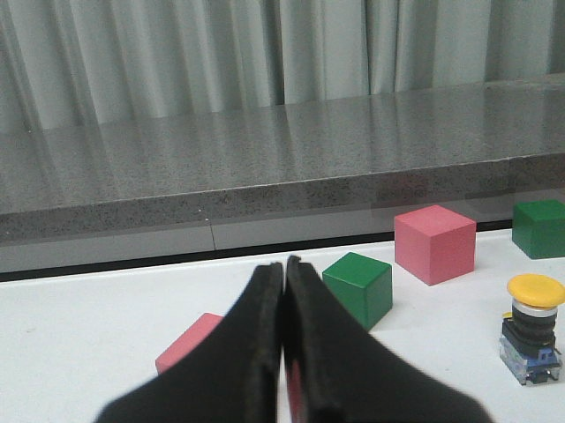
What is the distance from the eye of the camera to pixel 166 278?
0.538 meters

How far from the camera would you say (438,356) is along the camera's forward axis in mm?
369

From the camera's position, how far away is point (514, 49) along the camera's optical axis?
1163mm

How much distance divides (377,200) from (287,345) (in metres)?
0.453

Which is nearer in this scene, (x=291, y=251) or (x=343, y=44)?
(x=291, y=251)

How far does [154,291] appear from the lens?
0.515 meters

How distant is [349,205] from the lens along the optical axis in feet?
1.801

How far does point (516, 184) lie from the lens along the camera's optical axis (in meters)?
0.536

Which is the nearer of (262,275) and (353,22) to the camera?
(262,275)

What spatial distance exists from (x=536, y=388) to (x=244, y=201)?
347mm

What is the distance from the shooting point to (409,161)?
555mm

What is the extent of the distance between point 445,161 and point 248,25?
0.740 m

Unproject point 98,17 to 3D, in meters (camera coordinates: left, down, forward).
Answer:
(0.456, -0.432, 1.077)

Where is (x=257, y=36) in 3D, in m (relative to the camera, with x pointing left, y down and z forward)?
(0.065, -0.392, 1.095)

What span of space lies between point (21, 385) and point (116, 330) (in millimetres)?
93

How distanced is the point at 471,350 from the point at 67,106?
44.36 inches

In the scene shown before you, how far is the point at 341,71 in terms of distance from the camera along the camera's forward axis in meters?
1.127

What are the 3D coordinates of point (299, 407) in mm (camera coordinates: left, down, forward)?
(-3, 39, 79)

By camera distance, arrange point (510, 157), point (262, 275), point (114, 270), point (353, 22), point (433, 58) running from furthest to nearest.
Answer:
point (433, 58), point (353, 22), point (114, 270), point (510, 157), point (262, 275)

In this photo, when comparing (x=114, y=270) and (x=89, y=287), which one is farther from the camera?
(x=114, y=270)

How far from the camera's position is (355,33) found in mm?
1085

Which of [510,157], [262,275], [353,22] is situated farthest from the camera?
[353,22]

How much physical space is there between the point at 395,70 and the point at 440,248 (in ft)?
2.623
